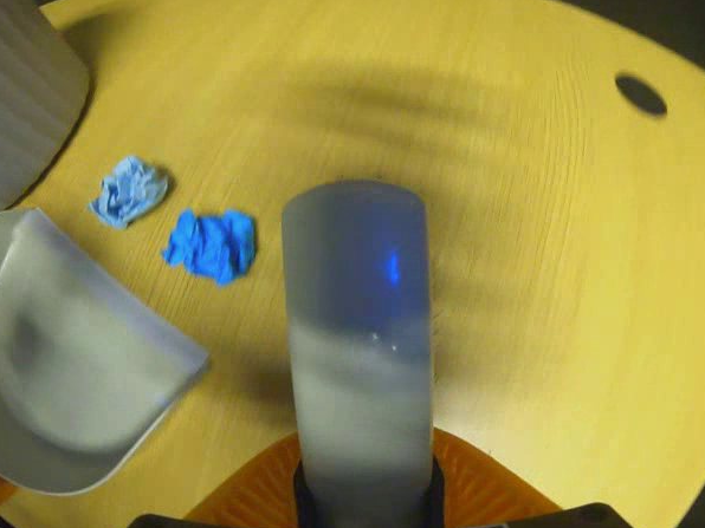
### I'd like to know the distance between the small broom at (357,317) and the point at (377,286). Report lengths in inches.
Approximately 0.4 inches.

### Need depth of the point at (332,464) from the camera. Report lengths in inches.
Approximately 3.3 inches.

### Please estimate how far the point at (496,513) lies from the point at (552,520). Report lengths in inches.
Approximately 0.7 inches.

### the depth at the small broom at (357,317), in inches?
Approximately 3.4 inches.

